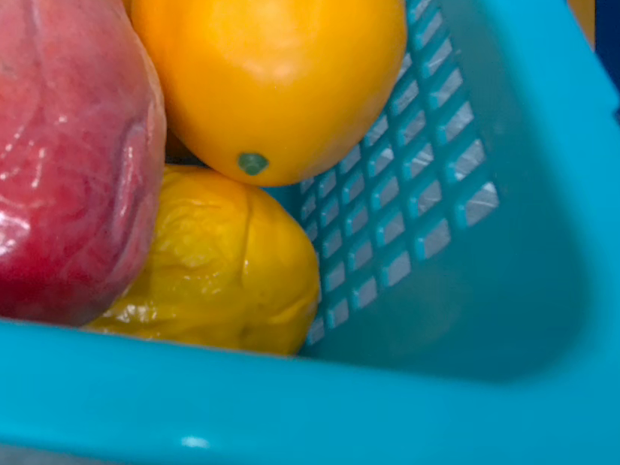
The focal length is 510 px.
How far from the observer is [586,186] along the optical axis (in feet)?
0.317

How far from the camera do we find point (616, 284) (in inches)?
3.49

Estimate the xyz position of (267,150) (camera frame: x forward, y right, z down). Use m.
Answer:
(0.111, -0.010, -0.017)

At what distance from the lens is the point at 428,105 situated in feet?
0.438

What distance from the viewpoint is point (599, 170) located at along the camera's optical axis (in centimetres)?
9.9

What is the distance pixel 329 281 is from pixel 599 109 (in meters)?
0.078

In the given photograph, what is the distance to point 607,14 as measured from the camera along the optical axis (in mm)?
353

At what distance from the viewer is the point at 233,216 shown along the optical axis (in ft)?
0.385

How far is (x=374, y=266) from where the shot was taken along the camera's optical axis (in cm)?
14.6

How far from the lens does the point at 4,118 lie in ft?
0.244

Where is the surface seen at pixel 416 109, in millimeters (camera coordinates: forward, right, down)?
(138, 25, -30)

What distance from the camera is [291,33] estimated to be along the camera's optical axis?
99 mm

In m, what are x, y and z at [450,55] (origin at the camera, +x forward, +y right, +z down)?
(0.129, 0.031, -0.040)
